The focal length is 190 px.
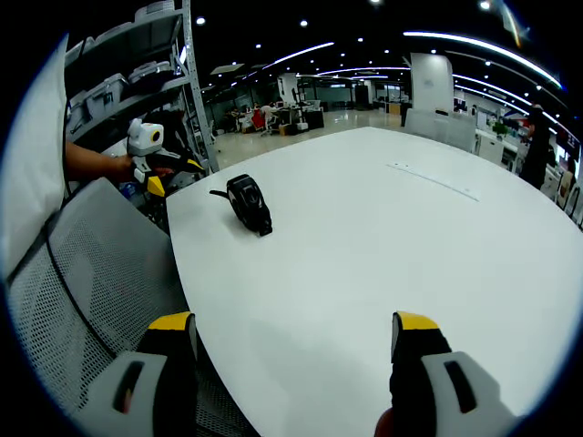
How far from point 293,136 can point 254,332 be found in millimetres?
4543

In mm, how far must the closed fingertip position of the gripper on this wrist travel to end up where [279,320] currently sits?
87

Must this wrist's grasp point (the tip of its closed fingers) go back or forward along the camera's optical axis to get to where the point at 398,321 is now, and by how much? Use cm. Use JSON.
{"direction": "back", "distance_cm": 3.4}

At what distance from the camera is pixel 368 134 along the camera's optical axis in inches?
33.65

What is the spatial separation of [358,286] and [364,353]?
0.282ft

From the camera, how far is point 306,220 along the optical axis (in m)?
0.338

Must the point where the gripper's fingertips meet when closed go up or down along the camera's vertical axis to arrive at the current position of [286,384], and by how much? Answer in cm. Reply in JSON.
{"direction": "down", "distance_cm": 9.0}

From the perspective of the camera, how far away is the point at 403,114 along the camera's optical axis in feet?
13.953

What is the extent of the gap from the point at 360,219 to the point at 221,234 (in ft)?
0.822

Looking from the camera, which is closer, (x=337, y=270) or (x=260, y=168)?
(x=337, y=270)

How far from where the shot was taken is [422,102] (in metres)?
3.906

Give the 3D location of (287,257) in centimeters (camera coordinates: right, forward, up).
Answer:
(-1.1, 27.4, -4.6)

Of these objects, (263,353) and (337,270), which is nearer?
(263,353)

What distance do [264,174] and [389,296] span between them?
466 millimetres

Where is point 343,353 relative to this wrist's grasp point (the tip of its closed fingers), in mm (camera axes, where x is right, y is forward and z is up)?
(44, 30, -66)

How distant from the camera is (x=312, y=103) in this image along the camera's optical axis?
180.31 inches

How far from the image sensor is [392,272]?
0.735ft

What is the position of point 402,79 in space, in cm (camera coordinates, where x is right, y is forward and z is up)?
(340.9, 408.7, 463.9)

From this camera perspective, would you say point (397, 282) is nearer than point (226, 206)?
Yes

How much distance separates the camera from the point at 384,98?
190.85 inches

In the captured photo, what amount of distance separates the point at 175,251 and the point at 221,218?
119 millimetres

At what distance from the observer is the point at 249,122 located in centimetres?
504.3

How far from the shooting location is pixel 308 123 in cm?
439.5

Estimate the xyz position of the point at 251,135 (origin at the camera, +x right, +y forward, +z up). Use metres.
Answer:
(-1.239, 5.002, 2.583)

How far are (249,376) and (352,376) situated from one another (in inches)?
3.96

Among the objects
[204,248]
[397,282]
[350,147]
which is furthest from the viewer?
[350,147]

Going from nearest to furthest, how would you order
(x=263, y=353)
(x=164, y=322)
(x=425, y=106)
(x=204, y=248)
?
(x=164, y=322) → (x=263, y=353) → (x=204, y=248) → (x=425, y=106)
